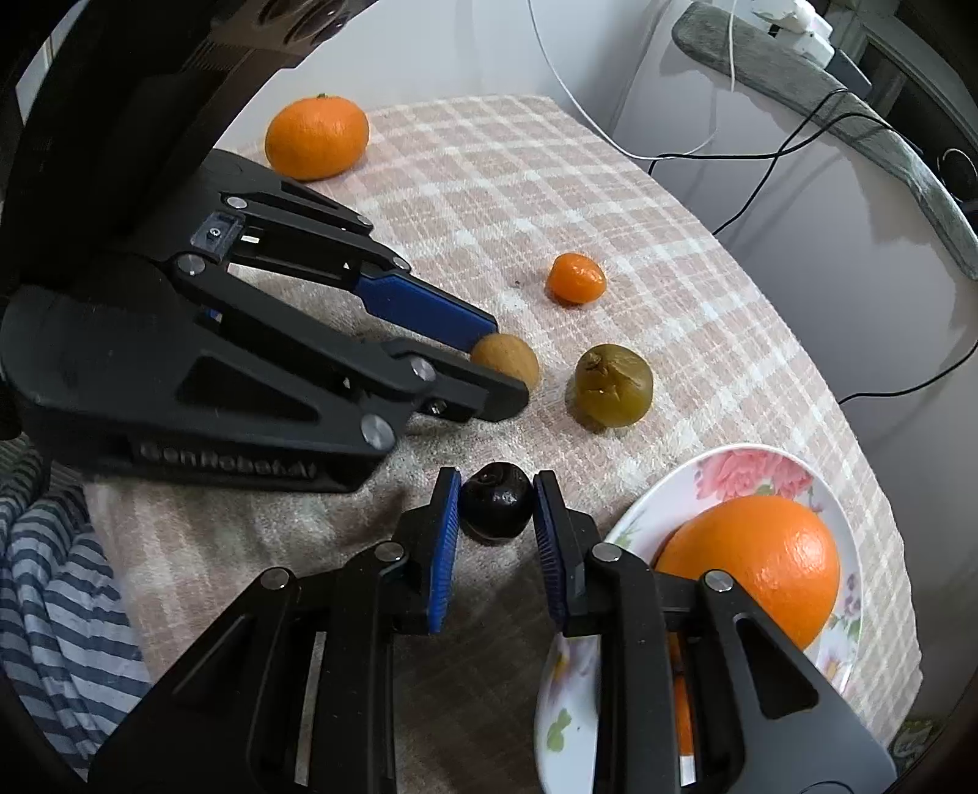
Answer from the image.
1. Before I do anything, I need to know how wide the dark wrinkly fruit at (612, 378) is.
3.1 cm
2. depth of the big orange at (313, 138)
17.4 cm
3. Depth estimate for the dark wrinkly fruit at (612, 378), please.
13.8 cm
